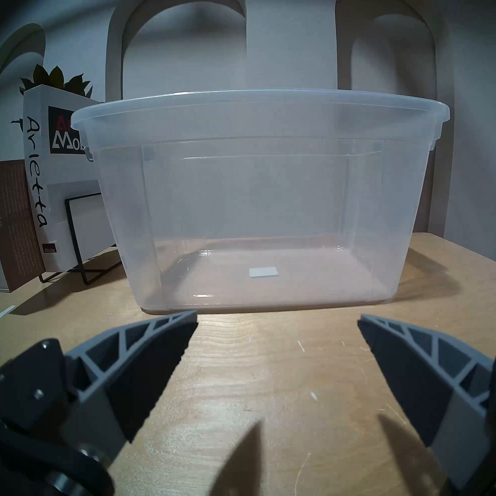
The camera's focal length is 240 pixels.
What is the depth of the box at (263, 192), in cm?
25.0
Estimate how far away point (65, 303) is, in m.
0.30
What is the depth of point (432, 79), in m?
1.46
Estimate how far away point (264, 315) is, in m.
0.28
